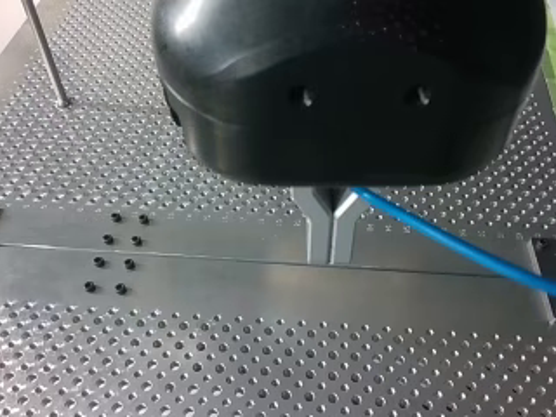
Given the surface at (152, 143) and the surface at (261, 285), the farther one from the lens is the surface at (152, 143).
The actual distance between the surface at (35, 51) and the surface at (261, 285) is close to 53cm.
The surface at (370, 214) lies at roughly 59cm from the camera.
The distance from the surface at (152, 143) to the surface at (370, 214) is 29cm.
